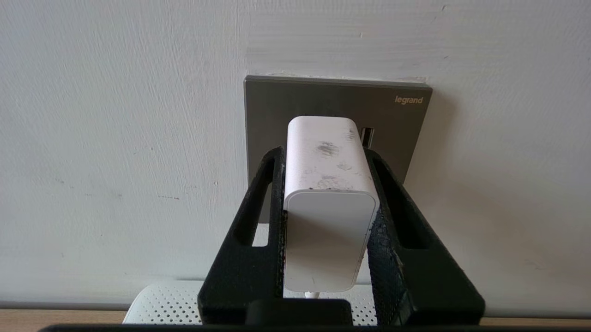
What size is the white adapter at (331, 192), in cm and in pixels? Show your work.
Actual span ~ 7.1 cm
Endpoints: (331, 117), (331, 291)
Span in pixels = 291 - 117 = 174 px
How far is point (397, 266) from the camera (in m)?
0.075
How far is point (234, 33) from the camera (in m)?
0.126
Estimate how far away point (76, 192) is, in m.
0.176
